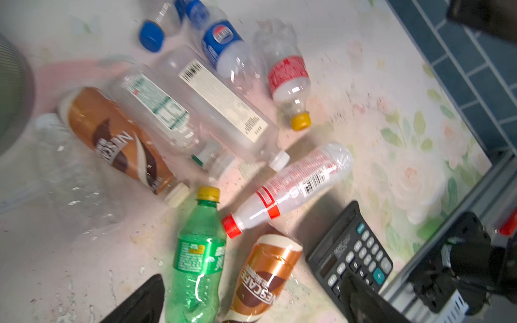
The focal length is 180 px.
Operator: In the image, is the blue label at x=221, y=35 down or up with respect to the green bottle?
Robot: Up
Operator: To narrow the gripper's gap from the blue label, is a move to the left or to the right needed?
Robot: Left
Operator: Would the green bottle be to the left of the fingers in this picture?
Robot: Yep
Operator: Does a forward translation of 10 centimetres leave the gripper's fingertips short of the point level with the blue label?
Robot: Yep
